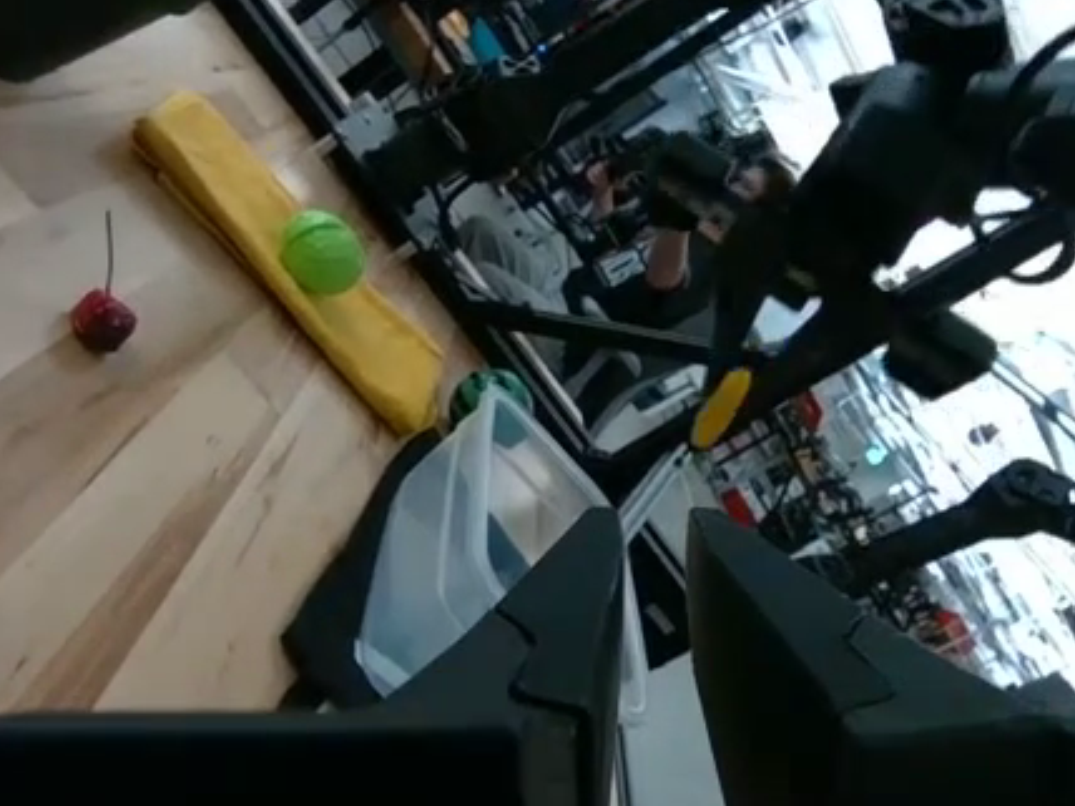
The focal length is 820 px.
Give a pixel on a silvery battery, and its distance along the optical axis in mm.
This photo doesn't show any silvery battery.
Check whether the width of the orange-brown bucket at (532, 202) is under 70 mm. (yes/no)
No orange-brown bucket in view, so I can't say.
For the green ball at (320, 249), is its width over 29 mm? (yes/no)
yes
